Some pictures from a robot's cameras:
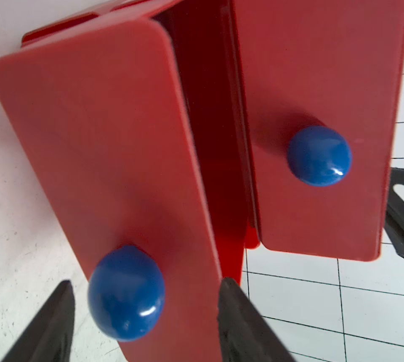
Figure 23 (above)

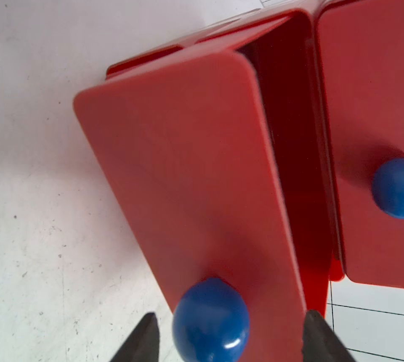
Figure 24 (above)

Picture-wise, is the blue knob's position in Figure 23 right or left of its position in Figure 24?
left

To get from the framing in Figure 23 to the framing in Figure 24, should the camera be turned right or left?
left

